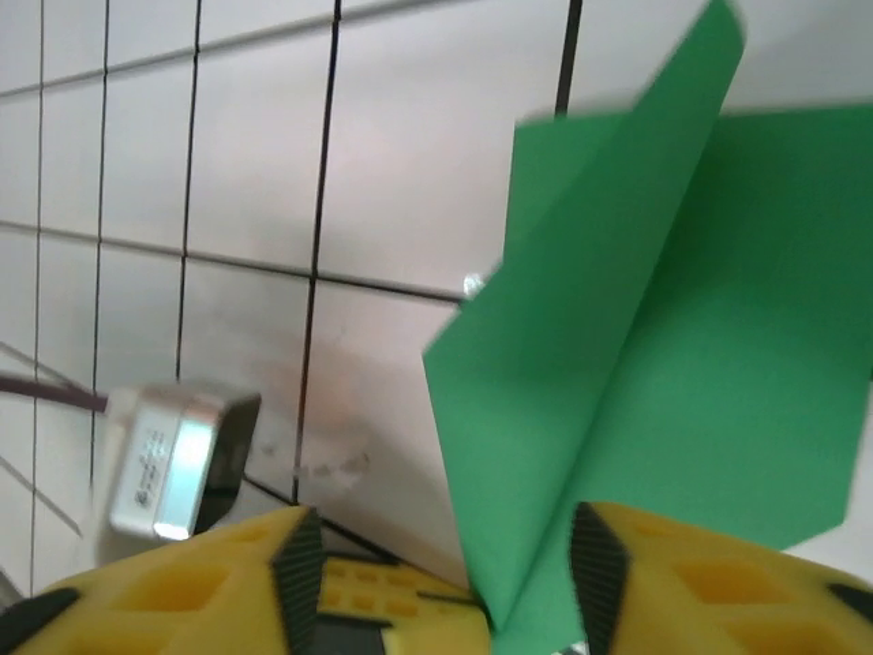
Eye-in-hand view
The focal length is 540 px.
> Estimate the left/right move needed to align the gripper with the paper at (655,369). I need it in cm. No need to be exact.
My estimate is 6 cm right.
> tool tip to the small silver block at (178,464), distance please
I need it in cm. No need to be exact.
roughly 9 cm
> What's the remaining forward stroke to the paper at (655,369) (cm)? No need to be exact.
6 cm more.
